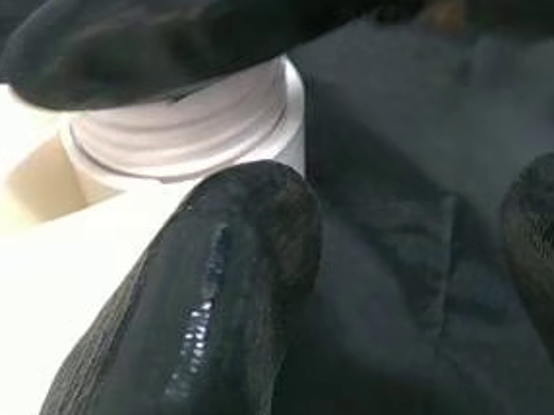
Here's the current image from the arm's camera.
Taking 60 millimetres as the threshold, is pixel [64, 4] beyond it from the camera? yes
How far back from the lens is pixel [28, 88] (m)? approximately 0.137 metres
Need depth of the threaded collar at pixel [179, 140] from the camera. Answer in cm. approximately 15.5 centimetres
